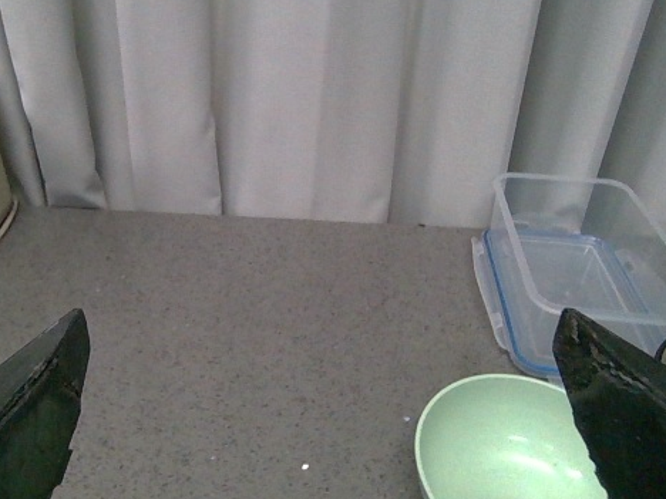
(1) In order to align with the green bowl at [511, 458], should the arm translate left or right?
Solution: Right
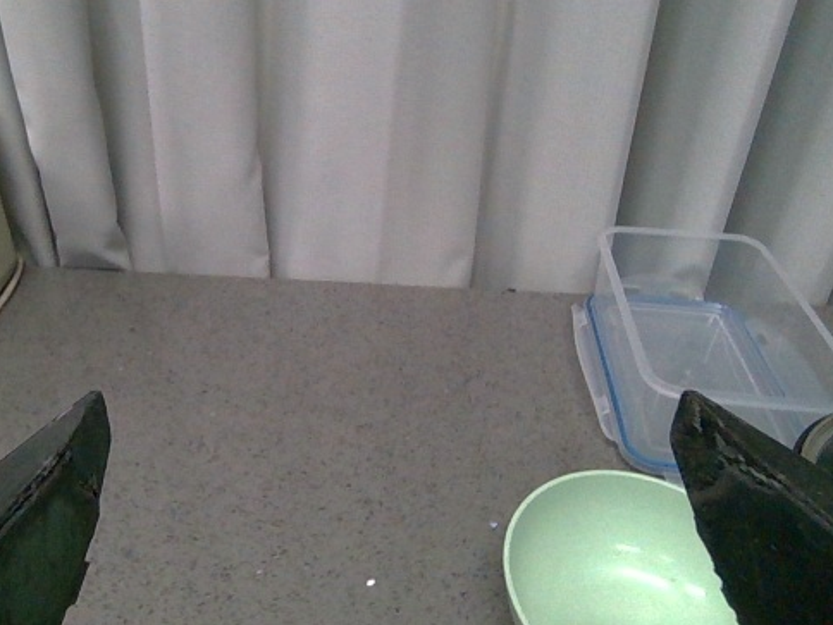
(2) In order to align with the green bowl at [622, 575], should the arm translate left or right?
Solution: Right
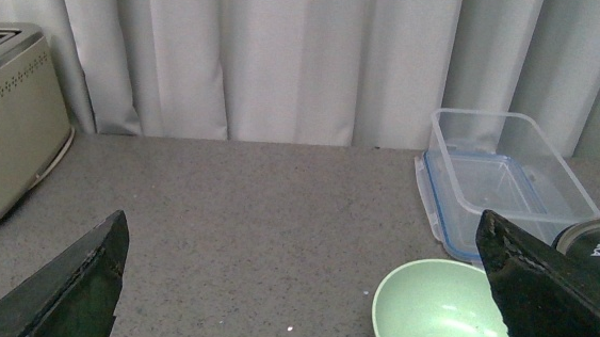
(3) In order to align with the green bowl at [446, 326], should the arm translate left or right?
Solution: Right
